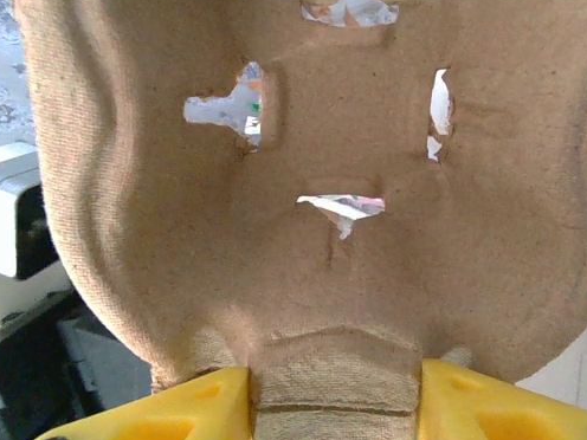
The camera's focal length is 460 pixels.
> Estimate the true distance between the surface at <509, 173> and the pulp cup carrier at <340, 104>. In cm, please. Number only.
4.5
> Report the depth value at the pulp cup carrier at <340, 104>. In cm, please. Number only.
11.7
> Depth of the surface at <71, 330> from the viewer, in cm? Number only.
19.7
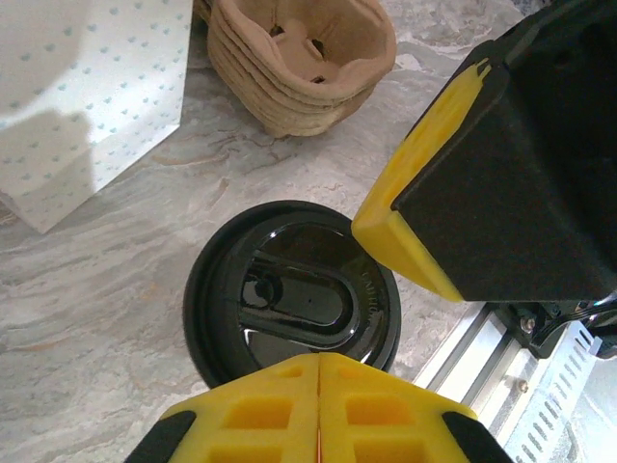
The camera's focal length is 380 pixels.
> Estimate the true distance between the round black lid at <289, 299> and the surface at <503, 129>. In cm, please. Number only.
8.7
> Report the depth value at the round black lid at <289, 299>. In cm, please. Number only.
13.4
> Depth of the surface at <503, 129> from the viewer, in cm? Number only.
7.5
